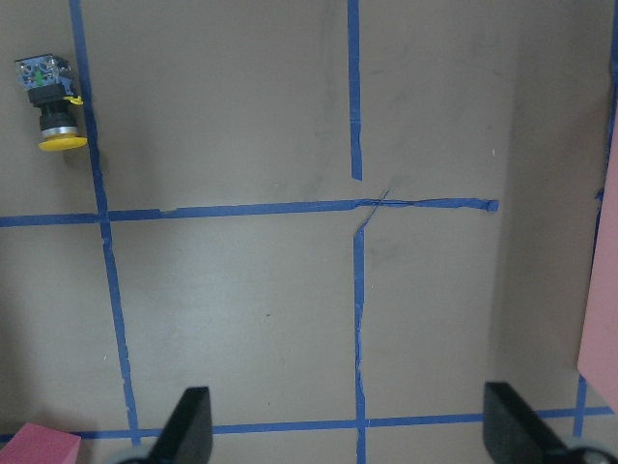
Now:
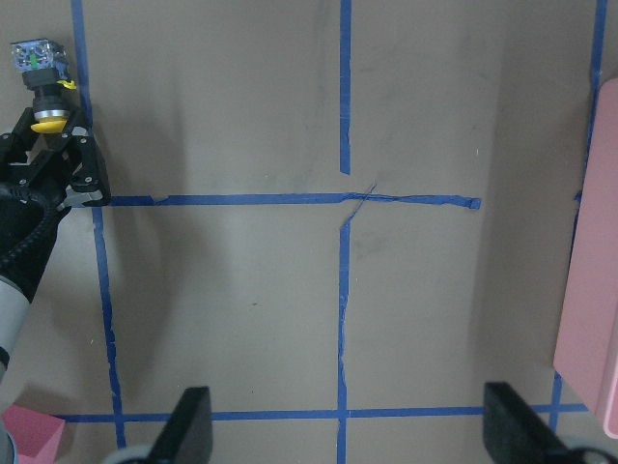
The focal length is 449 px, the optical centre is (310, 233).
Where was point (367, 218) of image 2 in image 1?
[381, 225]
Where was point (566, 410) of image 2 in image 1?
[591, 413]
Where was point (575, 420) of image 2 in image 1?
[600, 423]
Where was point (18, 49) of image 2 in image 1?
[23, 66]
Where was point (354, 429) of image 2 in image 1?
[374, 439]
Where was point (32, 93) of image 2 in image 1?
[39, 110]
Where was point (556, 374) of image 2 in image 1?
[580, 377]
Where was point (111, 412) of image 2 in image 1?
[127, 427]
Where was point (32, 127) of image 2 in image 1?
[40, 145]
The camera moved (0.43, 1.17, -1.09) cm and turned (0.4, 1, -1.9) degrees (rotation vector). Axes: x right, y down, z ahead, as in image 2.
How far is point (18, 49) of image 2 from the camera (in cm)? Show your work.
Match in image 1: (23, 66)
Lens distortion: small
Without the rotation = (23, 66) rotated by (-0.4, -1, 1.9) degrees = (18, 58)
Shift in y = 58 − 49 = 9 px, too small to triangulate
Depth by eye ≈ 38.0 cm
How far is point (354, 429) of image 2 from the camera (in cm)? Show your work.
Match in image 1: (374, 439)
Lens distortion: small
Without the rotation = (374, 439) rotated by (-0.4, -1, 1.9) degrees = (359, 444)
Shift in y = 444 − 429 = 15 px
Pixels from centre = 444 − 233 = 211 px
Depth = (focal length × move down − pixels from centre × move ahead) ÷ shift = (449 × 1.17 − 211 × (-1.09)) ÷ 15 = (525.33 − (-229.99)) ÷ 15 = 755.32 ÷ 15 = 50.4 cm
